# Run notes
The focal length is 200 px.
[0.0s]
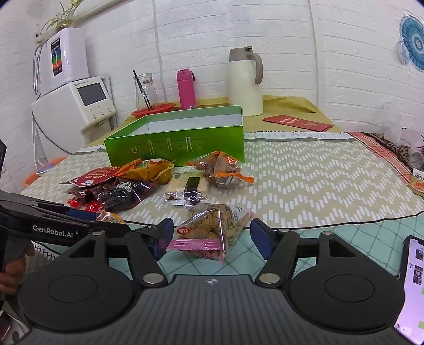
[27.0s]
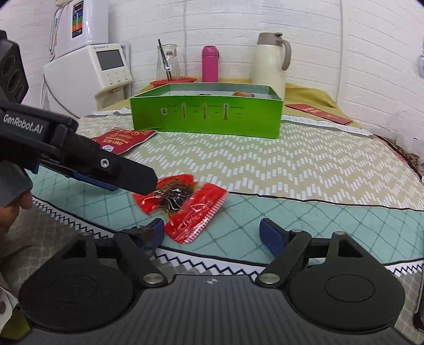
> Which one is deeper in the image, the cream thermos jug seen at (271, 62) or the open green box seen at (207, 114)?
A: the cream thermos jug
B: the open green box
A
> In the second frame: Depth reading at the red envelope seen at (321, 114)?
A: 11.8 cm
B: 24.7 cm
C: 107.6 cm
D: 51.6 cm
D
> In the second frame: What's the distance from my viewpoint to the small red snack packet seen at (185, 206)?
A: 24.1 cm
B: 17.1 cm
B
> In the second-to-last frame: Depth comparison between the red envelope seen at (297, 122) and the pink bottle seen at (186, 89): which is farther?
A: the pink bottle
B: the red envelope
A
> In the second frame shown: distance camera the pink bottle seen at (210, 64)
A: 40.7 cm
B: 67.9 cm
B
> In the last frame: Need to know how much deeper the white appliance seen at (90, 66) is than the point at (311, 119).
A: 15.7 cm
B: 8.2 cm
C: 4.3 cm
A
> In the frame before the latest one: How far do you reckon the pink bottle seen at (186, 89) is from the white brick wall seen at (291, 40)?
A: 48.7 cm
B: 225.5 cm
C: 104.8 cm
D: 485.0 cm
A
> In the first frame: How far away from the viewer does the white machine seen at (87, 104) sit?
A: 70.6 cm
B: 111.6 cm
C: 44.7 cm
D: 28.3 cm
A
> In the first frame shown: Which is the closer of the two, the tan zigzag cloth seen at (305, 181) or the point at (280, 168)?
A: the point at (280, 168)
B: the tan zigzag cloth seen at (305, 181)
B
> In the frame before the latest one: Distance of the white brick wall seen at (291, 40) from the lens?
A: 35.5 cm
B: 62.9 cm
B
